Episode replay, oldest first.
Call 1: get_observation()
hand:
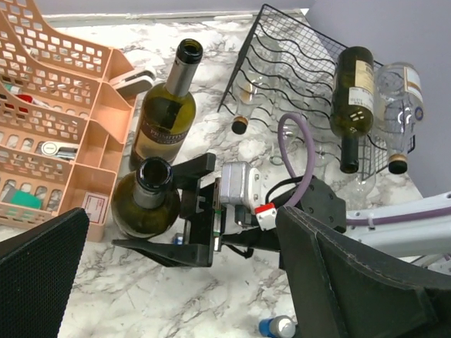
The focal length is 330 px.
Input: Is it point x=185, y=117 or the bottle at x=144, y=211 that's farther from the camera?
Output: Point x=185, y=117
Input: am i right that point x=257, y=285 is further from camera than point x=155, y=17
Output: No
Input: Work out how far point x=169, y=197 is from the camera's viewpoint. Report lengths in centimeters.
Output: 34.8 cm
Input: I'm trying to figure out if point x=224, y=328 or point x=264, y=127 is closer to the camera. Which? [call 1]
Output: Point x=224, y=328
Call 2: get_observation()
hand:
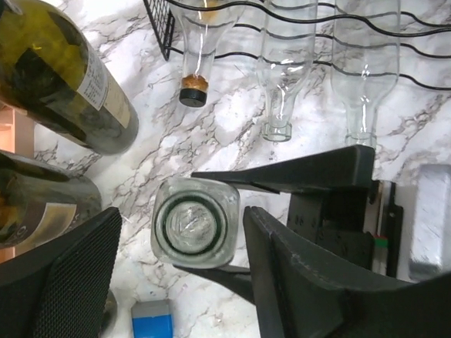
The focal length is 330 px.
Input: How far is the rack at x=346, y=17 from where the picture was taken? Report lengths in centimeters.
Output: 41.9 cm
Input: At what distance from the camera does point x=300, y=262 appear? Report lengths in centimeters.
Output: 8.5 cm
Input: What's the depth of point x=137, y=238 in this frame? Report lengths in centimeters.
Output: 38.0 cm
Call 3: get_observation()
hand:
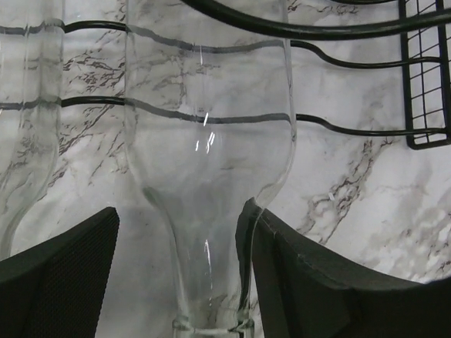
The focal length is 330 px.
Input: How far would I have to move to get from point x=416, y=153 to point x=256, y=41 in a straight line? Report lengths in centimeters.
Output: 12.5 cm
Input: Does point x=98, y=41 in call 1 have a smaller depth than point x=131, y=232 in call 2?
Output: No
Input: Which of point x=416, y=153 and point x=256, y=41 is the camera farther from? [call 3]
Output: Point x=416, y=153
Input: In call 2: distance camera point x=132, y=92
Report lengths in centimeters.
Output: 40.2 cm
